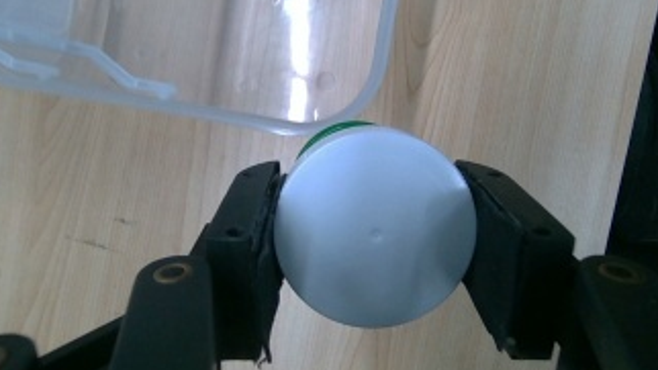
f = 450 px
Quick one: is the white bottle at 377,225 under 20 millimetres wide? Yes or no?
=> no
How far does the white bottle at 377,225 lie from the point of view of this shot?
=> 8.6 centimetres
